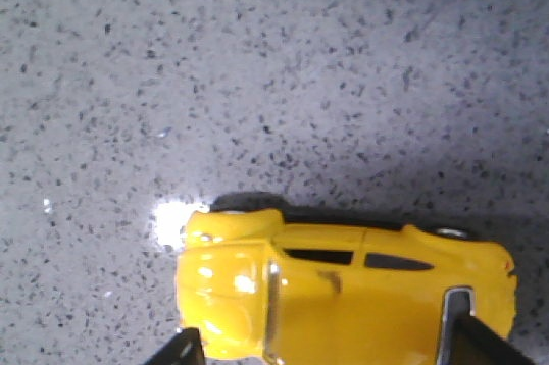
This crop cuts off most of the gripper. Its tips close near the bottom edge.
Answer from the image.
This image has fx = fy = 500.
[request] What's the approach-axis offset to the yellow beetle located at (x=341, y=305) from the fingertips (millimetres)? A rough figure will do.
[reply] 19
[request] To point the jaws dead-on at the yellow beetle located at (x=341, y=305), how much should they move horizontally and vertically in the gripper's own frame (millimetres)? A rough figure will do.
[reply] 2 to the right, 3 up
